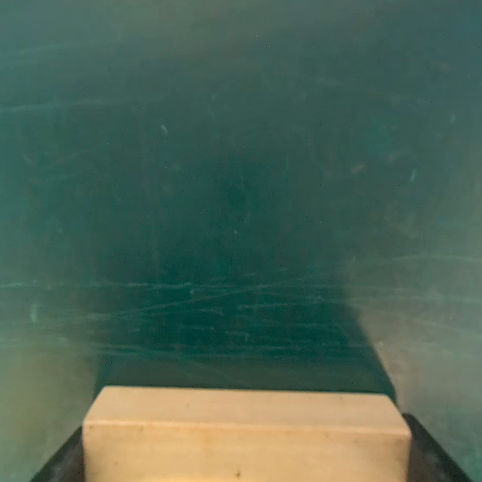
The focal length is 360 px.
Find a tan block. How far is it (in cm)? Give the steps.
Location: (193, 457)
Edges: (85, 454), (407, 464)
Size in the image = sqrt((407 - 85)**2 + (464 - 454)**2) = 322 px
Physical size ~ 7.3 cm
Depth = focal length * physical size / size in the image = 360 * 7.3 / 322 = 8.2 cm
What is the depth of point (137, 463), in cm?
8.2
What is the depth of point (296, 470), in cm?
8.2
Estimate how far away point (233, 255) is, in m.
0.09
